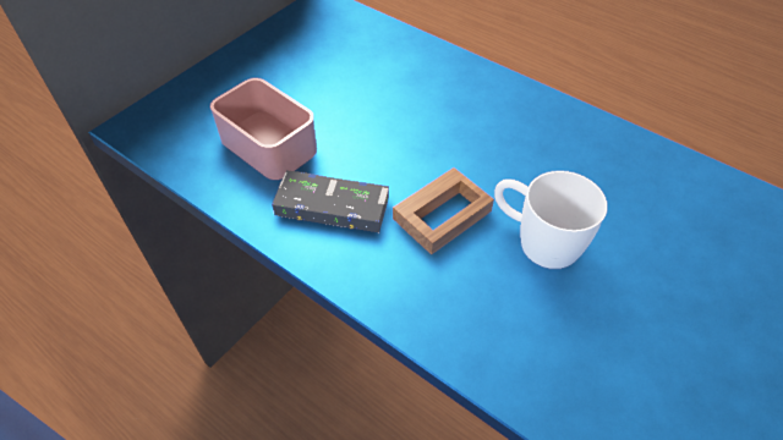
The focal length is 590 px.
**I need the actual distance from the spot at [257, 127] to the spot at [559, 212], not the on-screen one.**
44.4 cm.

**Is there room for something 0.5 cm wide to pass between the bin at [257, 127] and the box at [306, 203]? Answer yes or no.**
Yes.

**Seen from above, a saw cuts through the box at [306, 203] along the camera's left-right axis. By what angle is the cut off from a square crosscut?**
79 degrees.

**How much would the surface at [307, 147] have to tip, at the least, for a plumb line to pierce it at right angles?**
90 degrees.

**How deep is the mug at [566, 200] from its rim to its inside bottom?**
7.9 cm.

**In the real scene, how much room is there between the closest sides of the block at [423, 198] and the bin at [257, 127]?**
15.8 cm.

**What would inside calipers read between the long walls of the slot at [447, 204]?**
3.7 cm.

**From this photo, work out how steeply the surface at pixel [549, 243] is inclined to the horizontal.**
87 degrees.

